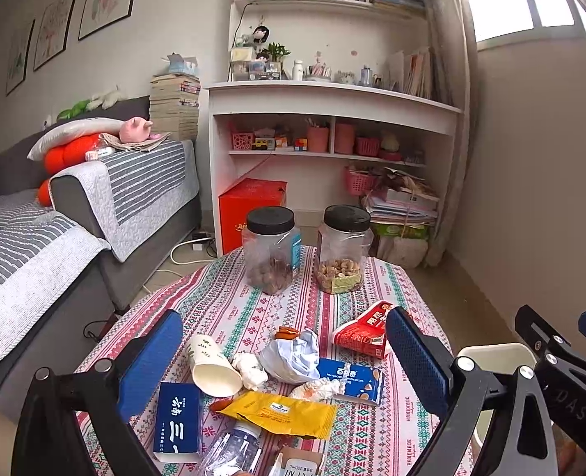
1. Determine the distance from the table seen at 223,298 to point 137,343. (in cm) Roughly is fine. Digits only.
44
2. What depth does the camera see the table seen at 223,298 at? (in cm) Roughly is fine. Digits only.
50
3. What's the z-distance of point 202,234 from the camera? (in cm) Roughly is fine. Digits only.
123
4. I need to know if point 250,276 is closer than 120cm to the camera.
yes
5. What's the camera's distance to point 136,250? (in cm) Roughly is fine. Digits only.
78
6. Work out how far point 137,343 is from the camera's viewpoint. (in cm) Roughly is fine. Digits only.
7
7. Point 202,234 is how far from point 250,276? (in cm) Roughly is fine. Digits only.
80
